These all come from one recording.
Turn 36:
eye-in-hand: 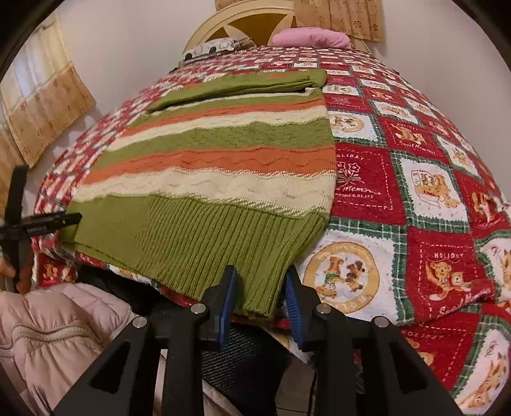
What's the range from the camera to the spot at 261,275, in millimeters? approx. 124 millimeters
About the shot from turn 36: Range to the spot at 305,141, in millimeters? approx. 199 millimeters
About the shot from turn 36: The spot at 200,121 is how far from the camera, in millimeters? approx. 277 millimeters
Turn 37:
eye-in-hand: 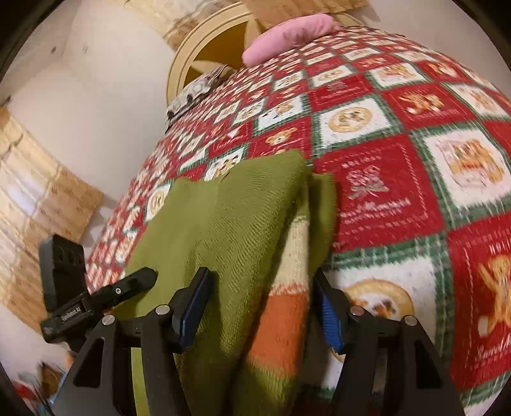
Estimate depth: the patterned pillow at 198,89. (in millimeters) approx. 1015 millimeters
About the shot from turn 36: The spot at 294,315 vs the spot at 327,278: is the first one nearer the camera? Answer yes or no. yes
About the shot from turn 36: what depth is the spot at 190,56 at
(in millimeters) approx. 1269 millimeters
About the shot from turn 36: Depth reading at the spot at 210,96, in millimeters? approx. 349 millimeters
